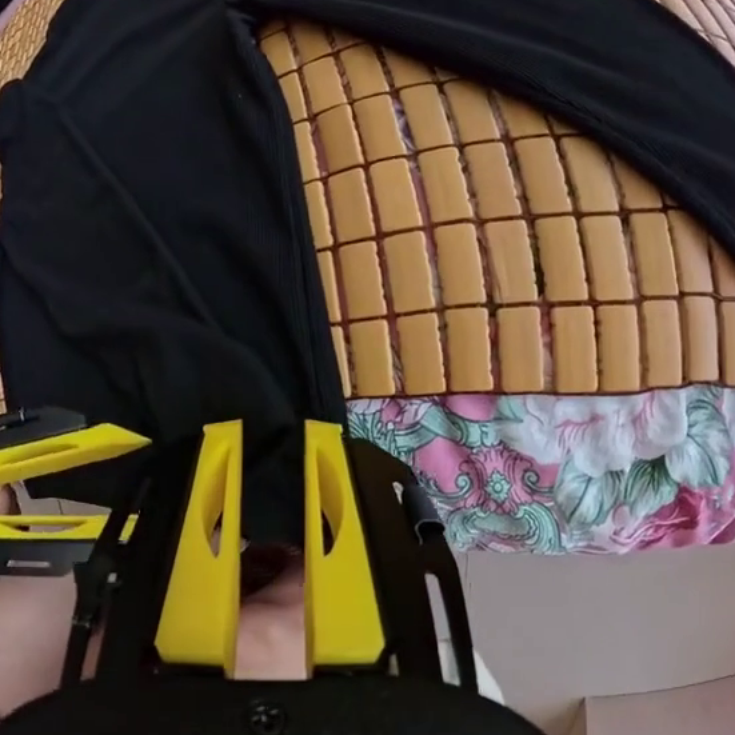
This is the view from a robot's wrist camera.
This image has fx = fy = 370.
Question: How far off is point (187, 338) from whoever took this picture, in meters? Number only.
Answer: 0.172

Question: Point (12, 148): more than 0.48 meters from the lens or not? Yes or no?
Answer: No

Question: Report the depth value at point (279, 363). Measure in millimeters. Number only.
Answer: 168

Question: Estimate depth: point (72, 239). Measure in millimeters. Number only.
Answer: 200

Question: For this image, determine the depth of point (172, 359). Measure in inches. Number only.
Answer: 6.8

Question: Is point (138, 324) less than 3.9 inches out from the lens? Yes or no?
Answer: No

